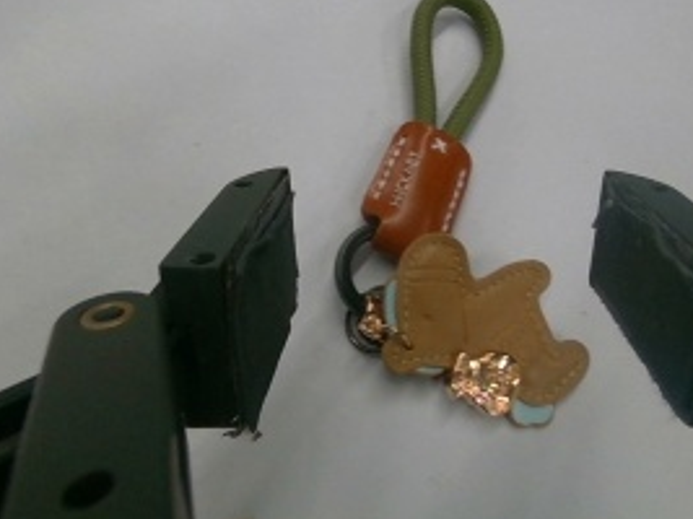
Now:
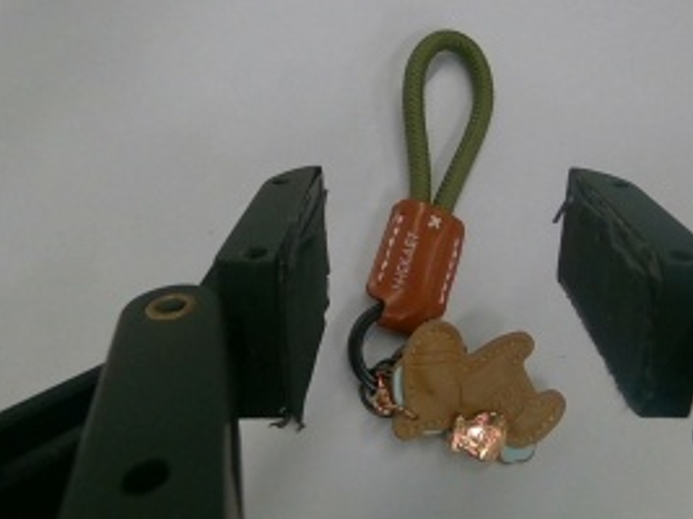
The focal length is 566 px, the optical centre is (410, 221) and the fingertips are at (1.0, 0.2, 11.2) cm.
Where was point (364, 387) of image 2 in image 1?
[352, 314]
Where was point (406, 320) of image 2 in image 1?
[403, 241]
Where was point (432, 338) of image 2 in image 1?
[432, 251]
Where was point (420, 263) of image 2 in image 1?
[422, 183]
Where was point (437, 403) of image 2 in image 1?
[436, 332]
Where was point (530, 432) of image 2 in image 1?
[548, 388]
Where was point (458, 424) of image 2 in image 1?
[460, 363]
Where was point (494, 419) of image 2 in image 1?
[504, 362]
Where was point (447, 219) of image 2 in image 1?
[453, 146]
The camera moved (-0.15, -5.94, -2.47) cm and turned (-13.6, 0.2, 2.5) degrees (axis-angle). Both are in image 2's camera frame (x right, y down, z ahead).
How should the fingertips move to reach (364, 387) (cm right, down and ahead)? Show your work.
Same point in image 1: (352, 314)
Lens distortion: small
With the camera's turn undone = (352, 314) rotated by (13.6, -0.2, -2.5) degrees = (352, 181)
Parallax in y = 181 - 387 = -206 px
Pixels from centre = 181 - 221 = -40 px
Depth = (focal length * move down - pixels from centre * move ahead) / parallax = (566 * (-5.94) - (-40) * (-2.47)) / (-206) = (-3362.04 - 98.8) / (-206) = -3460.84 / (-206) = 16.8 cm
Right of the camera = (x - centre x) * depth / focal length = (364 - 410) * 16.8 / 566 = -1.4 cm
Down from the camera = (y - centre y) * depth / focal length = (387 - 221) * 16.8 / 566 = 4.9 cm
Offset = (right, down, depth) - fingertips = (-1.4, 4.9, 16.8) - (1.0, 0.2, 11.2) = (-2.4, 4.7, 5.6) cm
Would closing now pinch that exact spot? no
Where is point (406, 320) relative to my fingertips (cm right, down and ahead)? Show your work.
Same point in image 1: (403, 241)
Lens distortion: small
With the camera's turn undone = (403, 241) rotated by (13.6, -0.2, -2.5) degrees = (399, 105)
Parallax in y = 105 - 320 = -215 px
Pixels from centre = 105 - 221 = -116 px
Depth = (focal length * move down - pixels from centre * move ahead) / parallax = (566 * (-5.94) - (-116) * (-2.47)) / (-215) = (-3362.04 - 286.52) / (-215) = -3648.56 / (-215) = 17.0 cm
Right of the camera = (x - centre x) * depth / focal length = (406 - 410) * 17.0 / 566 = -0.1 cm
Down from the camera = (y - centre y) * depth / focal length = (320 - 221) * 17.0 / 566 = 3.0 cm
Offset = (right, down, depth) - fingertips = (-0.1, 3.0, 17.0) - (1.0, 0.2, 11.2) = (-1.1, 2.8, 5.8) cm
Would closing now pinch that exact spot? no
